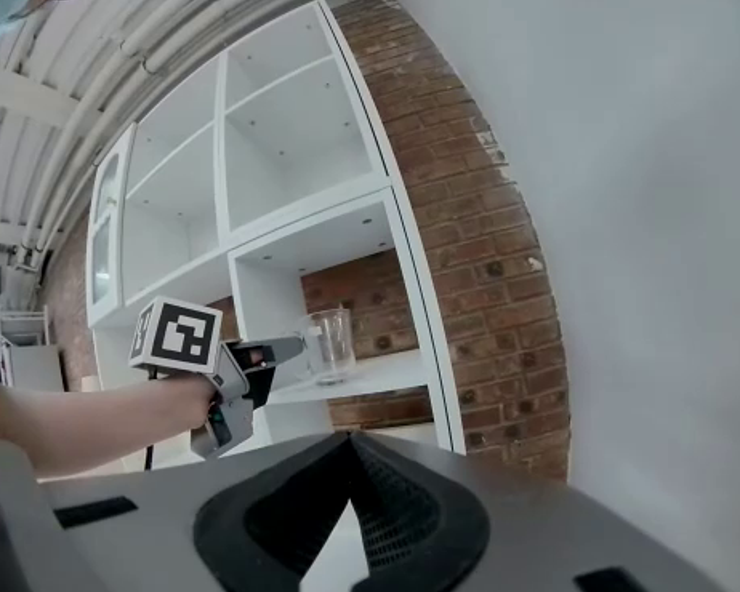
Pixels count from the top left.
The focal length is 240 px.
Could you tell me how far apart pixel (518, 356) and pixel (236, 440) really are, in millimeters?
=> 607 millimeters.
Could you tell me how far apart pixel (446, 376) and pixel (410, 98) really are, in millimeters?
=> 810 millimeters.
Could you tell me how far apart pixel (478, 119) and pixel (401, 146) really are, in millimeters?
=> 245 millimeters.
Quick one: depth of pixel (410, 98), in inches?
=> 25.6 inches.
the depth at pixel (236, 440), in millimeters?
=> 201 millimeters.
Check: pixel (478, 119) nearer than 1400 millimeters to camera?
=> Yes.
